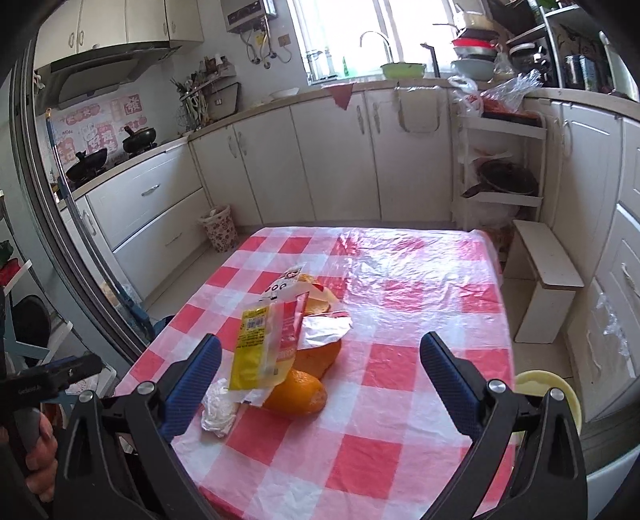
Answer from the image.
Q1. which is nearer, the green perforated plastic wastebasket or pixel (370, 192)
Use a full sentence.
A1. I don't see the green perforated plastic wastebasket anywhere in the frame.

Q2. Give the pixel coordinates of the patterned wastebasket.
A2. (219, 228)

